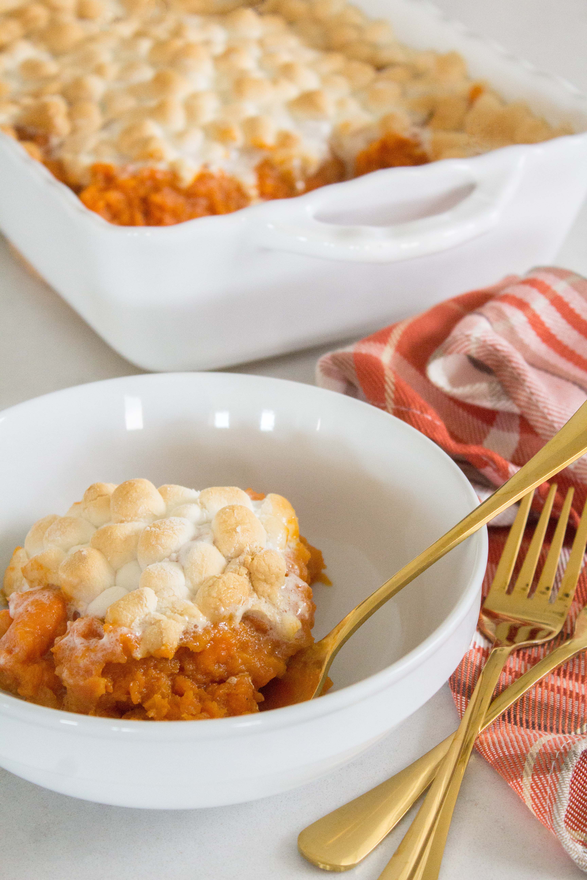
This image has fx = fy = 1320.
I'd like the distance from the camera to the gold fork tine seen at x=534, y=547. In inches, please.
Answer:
Close to 17.8 inches.
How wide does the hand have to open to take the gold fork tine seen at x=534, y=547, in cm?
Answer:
I'd estimate 0.4 centimetres.
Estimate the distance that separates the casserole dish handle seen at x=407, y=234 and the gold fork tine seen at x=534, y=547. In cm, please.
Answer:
Somewhere around 13.6 centimetres.
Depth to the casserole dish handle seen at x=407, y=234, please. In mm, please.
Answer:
I'd estimate 511 millimetres.
